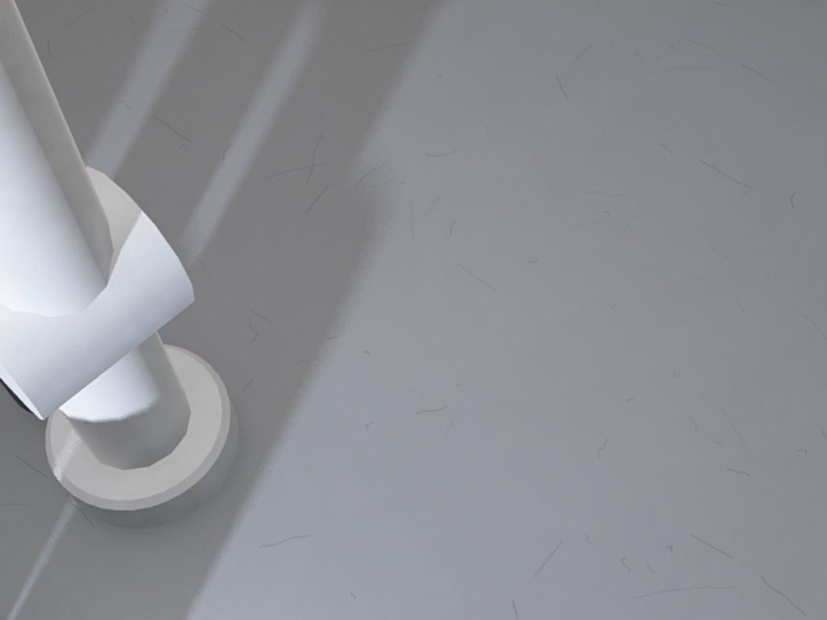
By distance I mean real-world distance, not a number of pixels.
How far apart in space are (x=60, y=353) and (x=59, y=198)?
0.079m

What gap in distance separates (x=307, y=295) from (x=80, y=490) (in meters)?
0.184

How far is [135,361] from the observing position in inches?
19.12

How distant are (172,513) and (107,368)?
0.133m

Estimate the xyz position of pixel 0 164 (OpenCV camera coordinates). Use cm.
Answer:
(-13.8, -4.9, 34.7)

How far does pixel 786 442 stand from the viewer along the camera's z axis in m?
0.590

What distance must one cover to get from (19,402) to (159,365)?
0.473 ft

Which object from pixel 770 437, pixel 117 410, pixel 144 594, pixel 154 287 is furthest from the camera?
pixel 770 437

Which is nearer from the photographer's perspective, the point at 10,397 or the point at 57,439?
the point at 57,439

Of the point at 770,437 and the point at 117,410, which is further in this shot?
the point at 770,437

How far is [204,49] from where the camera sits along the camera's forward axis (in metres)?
0.775

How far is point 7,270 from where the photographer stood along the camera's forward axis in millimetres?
394

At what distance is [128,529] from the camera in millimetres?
574

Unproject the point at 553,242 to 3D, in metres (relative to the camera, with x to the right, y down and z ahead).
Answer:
(0.090, -0.043, 0.670)

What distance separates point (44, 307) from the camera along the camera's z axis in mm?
418

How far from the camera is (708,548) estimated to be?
55.9 cm

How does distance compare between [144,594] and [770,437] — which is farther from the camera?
[770,437]

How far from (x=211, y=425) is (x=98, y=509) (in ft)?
0.243

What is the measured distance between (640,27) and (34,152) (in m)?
0.537

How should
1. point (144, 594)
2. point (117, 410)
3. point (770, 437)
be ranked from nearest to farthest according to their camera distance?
point (117, 410)
point (144, 594)
point (770, 437)

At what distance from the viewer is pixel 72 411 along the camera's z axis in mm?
502

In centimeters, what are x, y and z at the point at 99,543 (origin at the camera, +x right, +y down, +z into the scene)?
(-17.2, 12.8, 57.0)

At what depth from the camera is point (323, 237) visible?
67.8 centimetres
